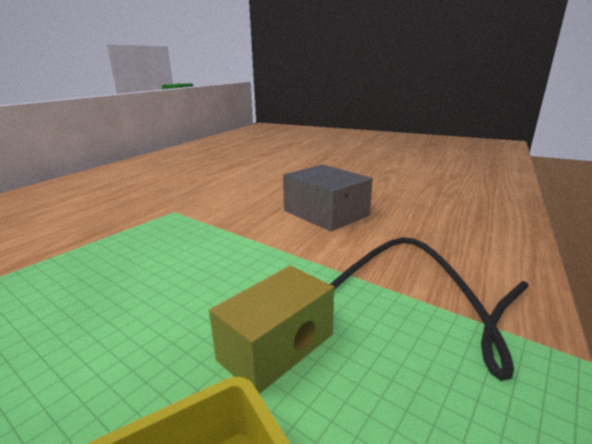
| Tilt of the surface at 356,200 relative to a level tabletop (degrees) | 90 |
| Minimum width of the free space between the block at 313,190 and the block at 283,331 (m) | 0.129 |
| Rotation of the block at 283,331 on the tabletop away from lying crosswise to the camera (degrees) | 46 |
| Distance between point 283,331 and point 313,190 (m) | 0.200 |
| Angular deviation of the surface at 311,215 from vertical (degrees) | 0 |
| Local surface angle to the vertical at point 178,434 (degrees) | 0 |
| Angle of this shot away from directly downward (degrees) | 66 |
